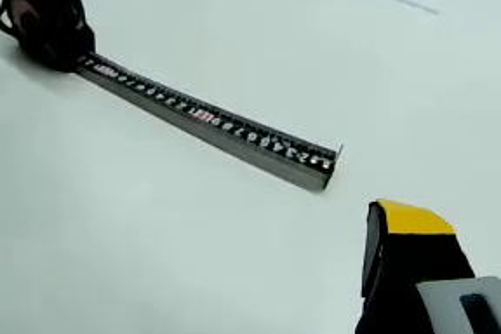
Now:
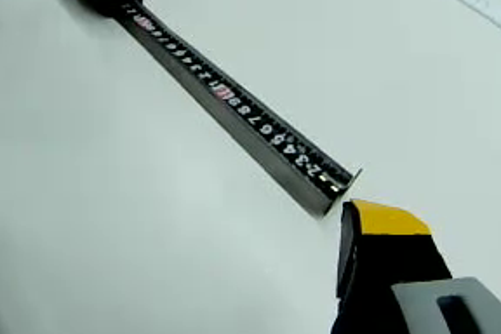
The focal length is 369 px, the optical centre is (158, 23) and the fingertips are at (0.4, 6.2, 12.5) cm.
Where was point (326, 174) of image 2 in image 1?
[316, 157]
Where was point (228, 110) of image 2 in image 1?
[212, 130]
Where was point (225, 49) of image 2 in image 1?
[185, 79]
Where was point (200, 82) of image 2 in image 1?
[178, 112]
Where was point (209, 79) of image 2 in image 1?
[186, 108]
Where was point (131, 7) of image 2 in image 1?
[87, 59]
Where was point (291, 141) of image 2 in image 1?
[276, 140]
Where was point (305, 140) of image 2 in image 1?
[287, 136]
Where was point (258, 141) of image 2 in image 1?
[247, 148]
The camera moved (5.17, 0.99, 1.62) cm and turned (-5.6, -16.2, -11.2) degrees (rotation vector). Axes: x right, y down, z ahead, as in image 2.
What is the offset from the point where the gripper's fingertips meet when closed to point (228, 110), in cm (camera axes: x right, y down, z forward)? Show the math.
Same point in image 1: (212, 130)
Lens distortion: small
Without the rotation = (212, 130) rotated by (5.6, 16.2, 11.2) degrees = (302, 118)
Disparity in x = 302 - 228 = 74 px
Pixels from centre = 302 - 158 = 144 px
Depth = (focal length * move right - pixels from centre * move ahead) / disparity = (369 * 5.17 - 144 * 1.62) / 74 = (1907.73 - 233.28) / 74 = 1674.45 / 74 = 22.6 cm
Right of the camera ~ 4.5 cm
Down from the camera ~ 5.5 cm
From the fingertips = (right, down, depth) - fingertips = (4.5, 5.5, 22.6) - (0.4, 6.2, 12.5) = (4.1, -0.7, 10.1) cm
Between the fingers? no
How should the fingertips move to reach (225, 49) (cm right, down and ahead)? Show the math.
Same point in image 1: (185, 79)
Lens distortion: small
Without the rotation = (185, 79) rotated by (5.6, 16.2, 11.2) degrees = (285, 60)
Disparity in x = 285 - 225 = 60 px
Pixels from centre = 285 - 158 = 127 px
Depth = (focal length * move right - pixels from centre * move ahead) / disparity = (369 * 5.17 - 127 * 1.62) / 60 = (1907.73 - 205.74) / 60 = 1701.99 / 60 = 28.4 cm
Right of the camera = (x - centre x) * depth / focal length = (225 - 158) * 28.4 / 369 = 5.2 cm
Down from the camera = (y - centre y) * depth / focal length = (49 - 23) * 28.4 / 369 = 2.0 cm
From the fingertips = (right, down, depth) - fingertips = (5.2, 2.0, 28.4) - (0.4, 6.2, 12.5) = (4.8, -4.2, 15.9) cm
Between the fingers? no
